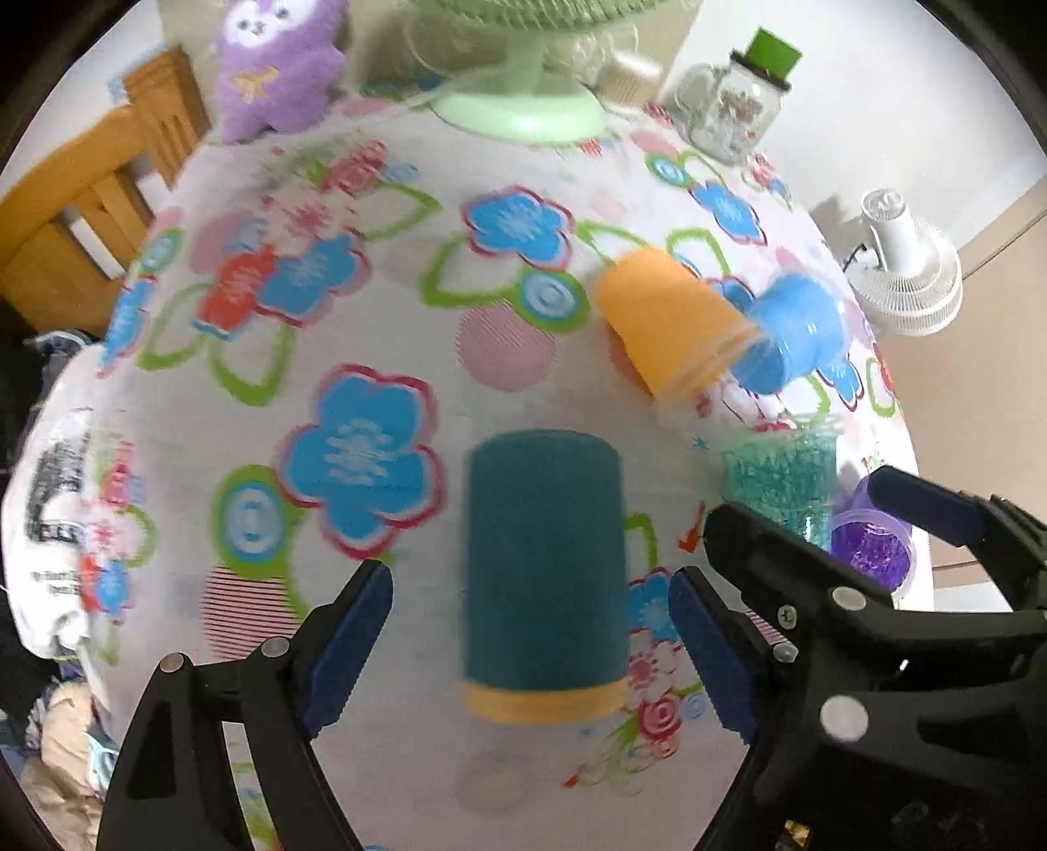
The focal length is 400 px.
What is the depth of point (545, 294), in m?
0.227
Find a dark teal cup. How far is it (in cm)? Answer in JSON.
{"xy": [542, 562], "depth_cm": 13.4}
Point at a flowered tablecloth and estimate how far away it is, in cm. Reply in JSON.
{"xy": [367, 314], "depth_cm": 20.4}
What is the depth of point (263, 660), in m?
0.064
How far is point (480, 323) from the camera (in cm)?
21.4
